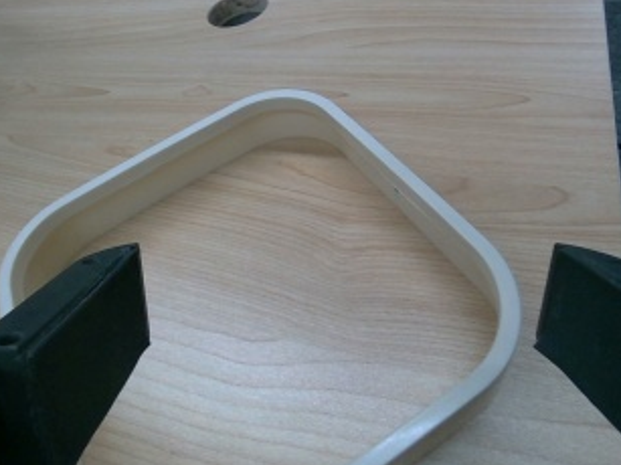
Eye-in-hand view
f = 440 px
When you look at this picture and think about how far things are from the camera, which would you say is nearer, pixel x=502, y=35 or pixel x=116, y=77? pixel x=502, y=35
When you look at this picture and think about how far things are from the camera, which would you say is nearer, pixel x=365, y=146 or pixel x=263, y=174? pixel x=365, y=146
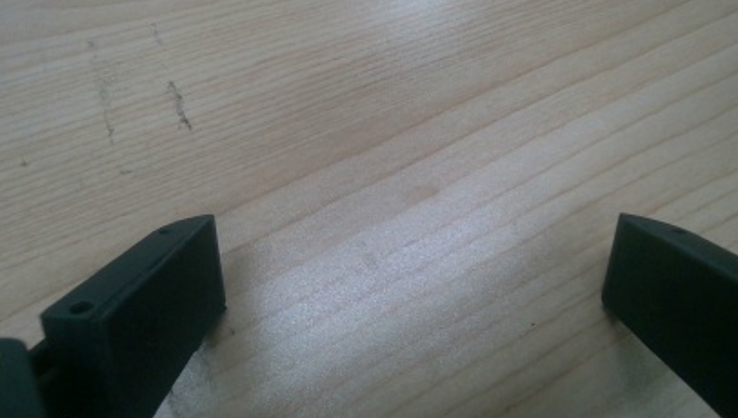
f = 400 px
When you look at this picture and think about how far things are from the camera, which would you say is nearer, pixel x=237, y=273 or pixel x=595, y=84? pixel x=237, y=273
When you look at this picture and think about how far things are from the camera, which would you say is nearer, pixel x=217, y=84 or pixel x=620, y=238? pixel x=620, y=238
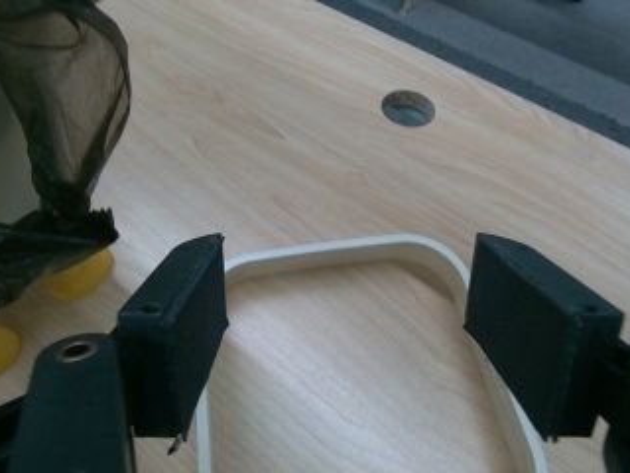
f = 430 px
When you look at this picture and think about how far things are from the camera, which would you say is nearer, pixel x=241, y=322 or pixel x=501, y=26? pixel x=241, y=322
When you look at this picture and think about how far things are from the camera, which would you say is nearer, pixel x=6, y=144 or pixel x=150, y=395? pixel x=150, y=395
